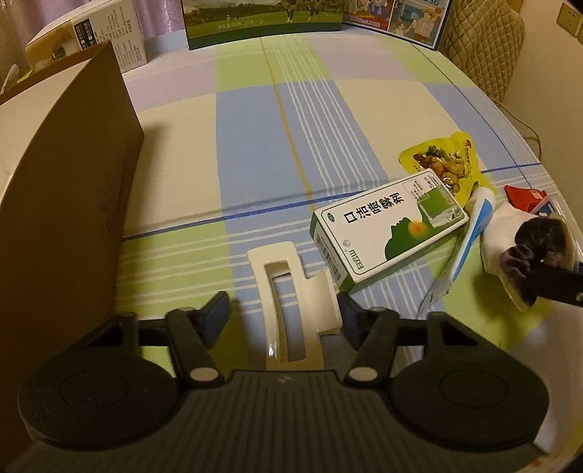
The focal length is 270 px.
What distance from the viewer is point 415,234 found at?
0.169 metres

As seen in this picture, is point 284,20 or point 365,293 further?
point 284,20

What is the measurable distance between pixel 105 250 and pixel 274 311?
0.128 m

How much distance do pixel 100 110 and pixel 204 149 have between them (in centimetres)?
10.7

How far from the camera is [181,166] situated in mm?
229

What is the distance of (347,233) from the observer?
168mm

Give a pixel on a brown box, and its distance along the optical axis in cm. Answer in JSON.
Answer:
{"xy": [69, 204], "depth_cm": 12.2}

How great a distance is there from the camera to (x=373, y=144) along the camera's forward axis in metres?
0.248

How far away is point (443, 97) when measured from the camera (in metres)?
0.306

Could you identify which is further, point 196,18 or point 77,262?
point 196,18

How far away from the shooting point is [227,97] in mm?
278

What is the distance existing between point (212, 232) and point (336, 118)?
174 millimetres

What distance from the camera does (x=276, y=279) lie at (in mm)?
183

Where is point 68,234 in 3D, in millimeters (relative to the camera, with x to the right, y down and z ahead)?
(-125, 3, 120)

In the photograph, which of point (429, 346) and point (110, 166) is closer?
point (429, 346)

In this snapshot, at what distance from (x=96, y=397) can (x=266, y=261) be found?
0.410 ft

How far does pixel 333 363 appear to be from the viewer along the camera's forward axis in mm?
154

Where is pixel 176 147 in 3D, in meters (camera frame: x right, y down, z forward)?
(-0.105, -0.080, 0.240)
